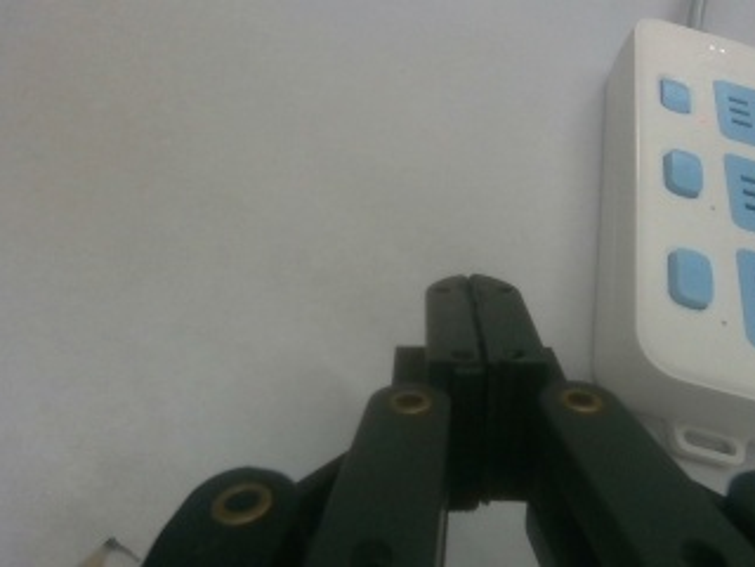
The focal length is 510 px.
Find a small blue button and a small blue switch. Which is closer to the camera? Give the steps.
Small blue button: at (692, 277), depth ≈ 14.4 cm
Small blue switch: at (673, 90), depth ≈ 19.1 cm
Compare the depths: 14.4 < 19.1
Closer to the camera: small blue button
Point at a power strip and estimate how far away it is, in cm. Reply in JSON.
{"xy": [732, 355], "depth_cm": 13.6}
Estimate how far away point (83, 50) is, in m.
0.193
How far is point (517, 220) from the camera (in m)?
0.187
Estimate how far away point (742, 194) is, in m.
0.167
